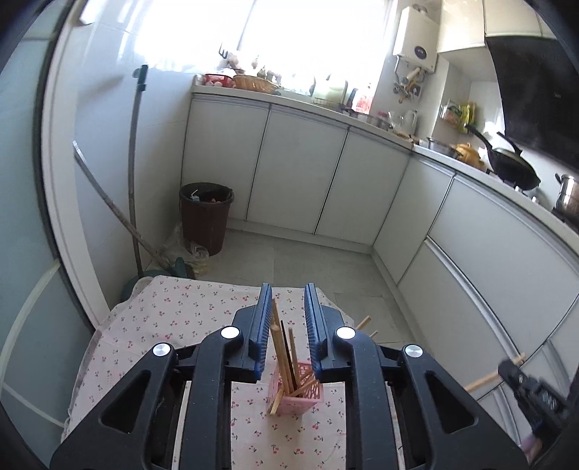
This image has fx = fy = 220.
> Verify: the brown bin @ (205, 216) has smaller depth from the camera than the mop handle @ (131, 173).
No.
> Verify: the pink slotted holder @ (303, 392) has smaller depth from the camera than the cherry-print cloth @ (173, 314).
Yes.
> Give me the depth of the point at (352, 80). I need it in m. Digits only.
1.344
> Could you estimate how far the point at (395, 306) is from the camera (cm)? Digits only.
106.4
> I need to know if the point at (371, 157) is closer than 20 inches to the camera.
No.
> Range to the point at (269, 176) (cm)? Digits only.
113.5
